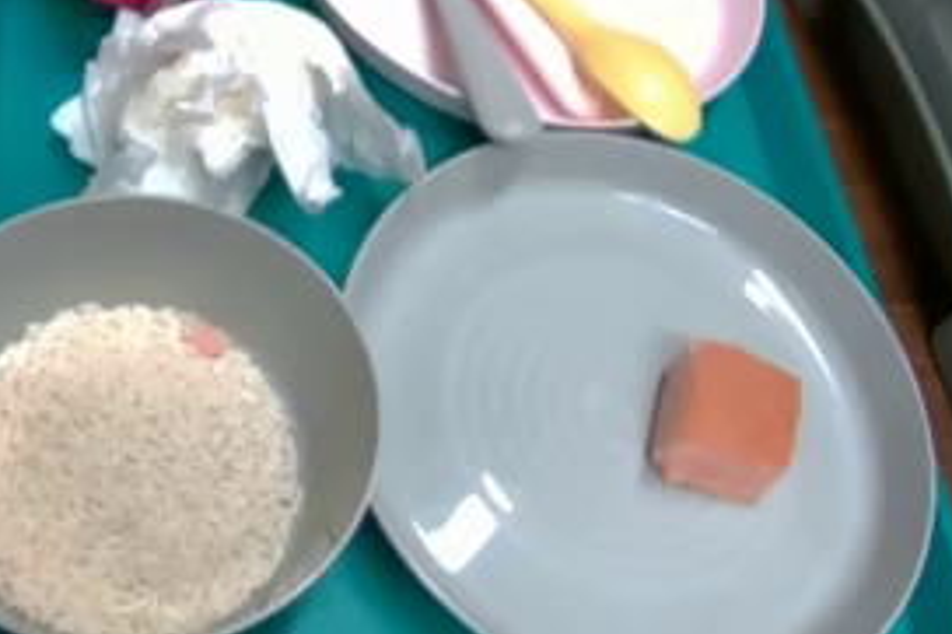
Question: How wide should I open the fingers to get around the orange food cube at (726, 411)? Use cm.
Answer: Width-wise, the orange food cube at (726, 411) comes in at 4.0 centimetres.

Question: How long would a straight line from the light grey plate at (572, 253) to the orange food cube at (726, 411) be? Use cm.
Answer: Straight-line distance, the light grey plate at (572, 253) to the orange food cube at (726, 411): 7.4 centimetres.

